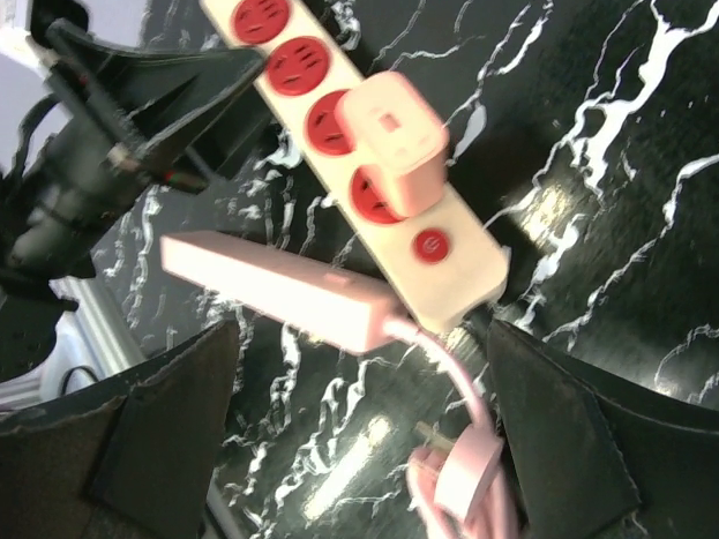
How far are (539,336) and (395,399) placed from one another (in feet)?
0.315

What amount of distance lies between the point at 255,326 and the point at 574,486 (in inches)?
11.22

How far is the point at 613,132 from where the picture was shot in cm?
18.0

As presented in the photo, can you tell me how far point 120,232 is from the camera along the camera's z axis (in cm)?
48.3

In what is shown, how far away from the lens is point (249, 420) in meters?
0.360

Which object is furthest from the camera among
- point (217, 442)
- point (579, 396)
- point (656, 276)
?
point (656, 276)

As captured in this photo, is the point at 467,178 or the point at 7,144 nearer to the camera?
the point at 467,178

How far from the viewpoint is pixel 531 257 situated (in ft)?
0.675

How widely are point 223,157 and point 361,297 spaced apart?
0.457ft

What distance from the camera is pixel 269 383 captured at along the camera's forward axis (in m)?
0.339

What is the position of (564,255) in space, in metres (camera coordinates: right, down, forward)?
(0.090, -0.006, 0.196)

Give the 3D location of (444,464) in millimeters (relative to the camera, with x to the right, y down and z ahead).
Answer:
(37, 84, 193)

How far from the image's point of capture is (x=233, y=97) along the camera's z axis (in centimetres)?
24.8

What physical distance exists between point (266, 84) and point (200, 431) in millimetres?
195

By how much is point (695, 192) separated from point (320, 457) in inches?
10.36

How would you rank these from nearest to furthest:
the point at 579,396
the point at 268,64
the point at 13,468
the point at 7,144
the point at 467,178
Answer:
the point at 13,468 < the point at 579,396 < the point at 467,178 < the point at 268,64 < the point at 7,144

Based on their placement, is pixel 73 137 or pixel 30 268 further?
pixel 30 268

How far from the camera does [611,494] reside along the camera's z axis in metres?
0.073

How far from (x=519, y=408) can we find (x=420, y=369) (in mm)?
136

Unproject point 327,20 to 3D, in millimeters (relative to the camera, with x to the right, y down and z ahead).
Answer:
(-20, -151, 273)

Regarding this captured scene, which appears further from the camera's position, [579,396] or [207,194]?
[207,194]

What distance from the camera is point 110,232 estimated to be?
50.0 cm

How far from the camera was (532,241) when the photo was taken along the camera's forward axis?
0.672 ft
